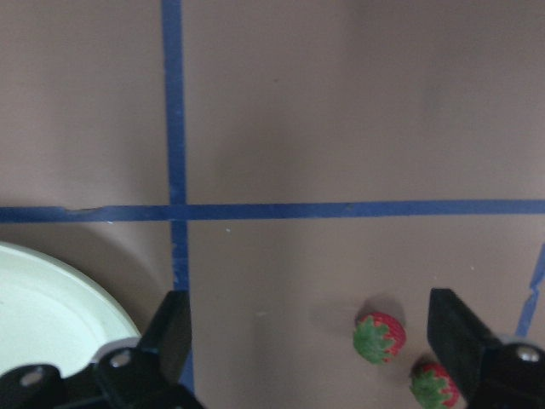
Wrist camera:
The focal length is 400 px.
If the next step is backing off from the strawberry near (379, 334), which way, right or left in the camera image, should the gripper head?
left

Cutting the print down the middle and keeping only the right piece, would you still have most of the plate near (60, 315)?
no

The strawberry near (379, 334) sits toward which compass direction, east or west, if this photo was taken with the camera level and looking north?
east

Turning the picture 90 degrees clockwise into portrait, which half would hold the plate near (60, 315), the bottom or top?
top

